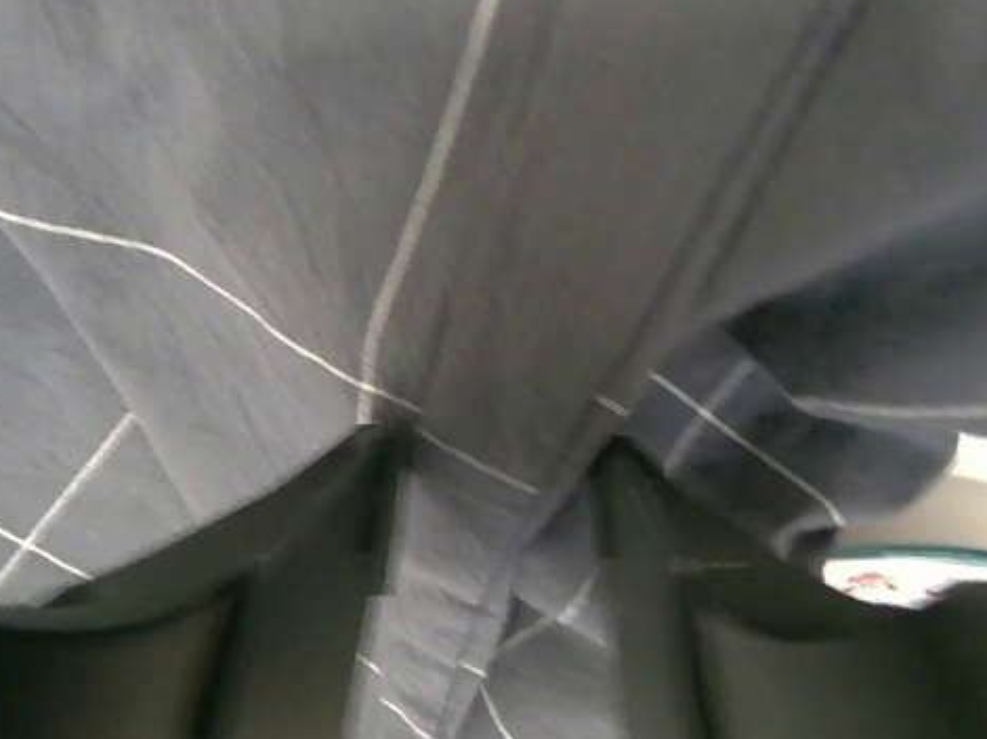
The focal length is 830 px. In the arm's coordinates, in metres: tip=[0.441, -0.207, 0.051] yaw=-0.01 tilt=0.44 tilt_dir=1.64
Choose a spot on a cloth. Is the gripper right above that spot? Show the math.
Cloth: at (259, 150)
Where the gripper would land: (489, 448)
Gap right in the image ≈ -0.040 m
Gap up in the image ≈ 0.051 m
Image right, in the arm's axes = (cos(yaw), sin(yaw)) = (cos(-0.01), sin(-0.01)) = (1.000, -0.010)
Image up, in the arm's axes = (-sin(yaw), cos(yaw)) = (0.010, 1.000)
Move = gap right × image right + gap up × image up = -0.040 × (1.000, -0.010) + 0.051 × (0.010, 1.000) = (-0.039, 0.051) m
New position = tip + move = (0.441, -0.207) + (-0.039, 0.051) = (0.402, -0.156) m
Length of the move = √((-0.039)² + 0.051²) = 0.064 m
Lined up (within 0.02 m)? 0.064 ≥ 0.02, so no
